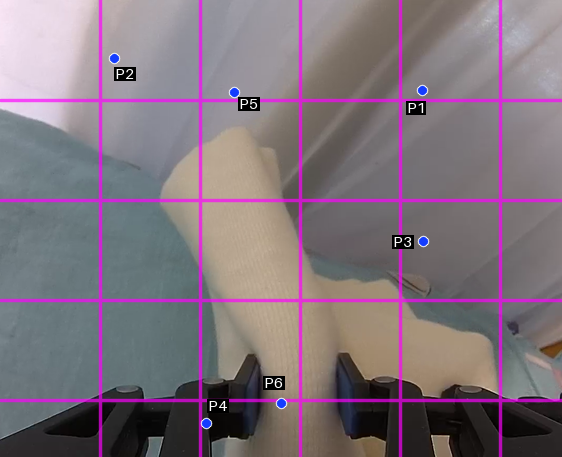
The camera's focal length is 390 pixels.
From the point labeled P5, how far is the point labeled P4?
33.5 cm

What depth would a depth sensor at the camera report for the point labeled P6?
12.5 cm

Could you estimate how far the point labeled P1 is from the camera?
40.0 cm

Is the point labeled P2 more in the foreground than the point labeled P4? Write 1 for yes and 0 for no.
0

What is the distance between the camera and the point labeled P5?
36.3 cm

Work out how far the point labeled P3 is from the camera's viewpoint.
56.2 cm

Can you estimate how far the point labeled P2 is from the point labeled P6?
35.1 cm

